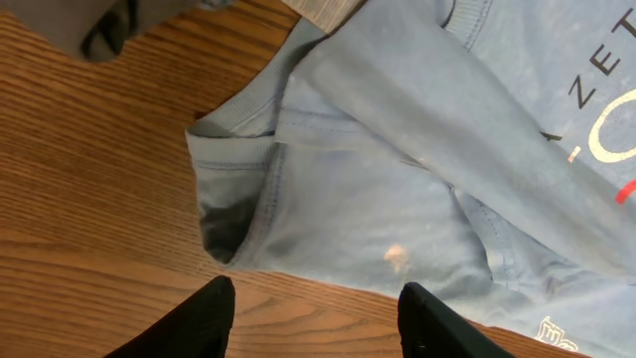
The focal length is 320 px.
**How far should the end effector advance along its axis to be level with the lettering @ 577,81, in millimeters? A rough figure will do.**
94

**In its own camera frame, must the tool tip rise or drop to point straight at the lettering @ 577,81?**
up

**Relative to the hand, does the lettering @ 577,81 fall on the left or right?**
right

